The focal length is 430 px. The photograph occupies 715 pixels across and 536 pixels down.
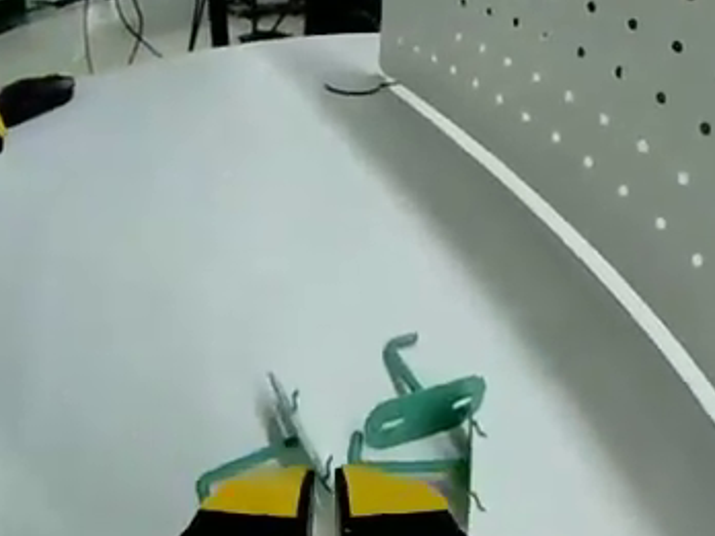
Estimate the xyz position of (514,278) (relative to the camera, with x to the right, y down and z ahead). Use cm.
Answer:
(7.8, 0.5, 20.5)

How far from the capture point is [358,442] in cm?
13.8

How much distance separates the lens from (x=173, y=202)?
0.755ft

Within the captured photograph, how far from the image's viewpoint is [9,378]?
13.7 cm

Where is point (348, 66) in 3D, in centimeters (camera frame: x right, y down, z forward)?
(-0.7, -20.4, 40.8)

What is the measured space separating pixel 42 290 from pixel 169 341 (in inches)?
3.25

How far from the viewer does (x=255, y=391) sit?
15.2 cm

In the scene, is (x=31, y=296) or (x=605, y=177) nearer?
(x=31, y=296)

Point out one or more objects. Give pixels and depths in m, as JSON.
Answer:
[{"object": "small green metal hook assembly", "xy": [416, 411], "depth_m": 0.134}]

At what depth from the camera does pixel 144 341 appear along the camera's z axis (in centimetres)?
16.1

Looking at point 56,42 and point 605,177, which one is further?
point 56,42

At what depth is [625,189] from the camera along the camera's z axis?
7.19 inches

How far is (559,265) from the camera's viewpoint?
21.3 cm

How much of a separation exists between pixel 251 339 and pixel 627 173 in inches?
7.47

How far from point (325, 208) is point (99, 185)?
0.148m

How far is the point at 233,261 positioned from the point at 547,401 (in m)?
0.152

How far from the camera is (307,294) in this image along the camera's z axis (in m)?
0.188

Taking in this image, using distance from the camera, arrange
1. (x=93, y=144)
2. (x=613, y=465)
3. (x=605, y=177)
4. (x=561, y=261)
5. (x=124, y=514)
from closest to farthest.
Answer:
(x=124, y=514) → (x=613, y=465) → (x=605, y=177) → (x=561, y=261) → (x=93, y=144)
